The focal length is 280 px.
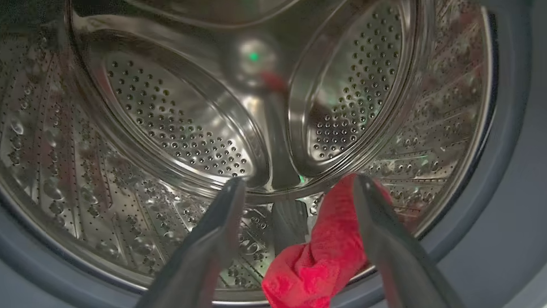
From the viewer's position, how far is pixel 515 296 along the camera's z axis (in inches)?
4.57

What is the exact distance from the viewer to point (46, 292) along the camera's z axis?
0.193 metres

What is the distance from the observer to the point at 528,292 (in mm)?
112

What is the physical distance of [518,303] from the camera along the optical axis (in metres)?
0.117

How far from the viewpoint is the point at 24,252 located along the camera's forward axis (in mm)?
193

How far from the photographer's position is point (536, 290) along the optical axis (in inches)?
4.33
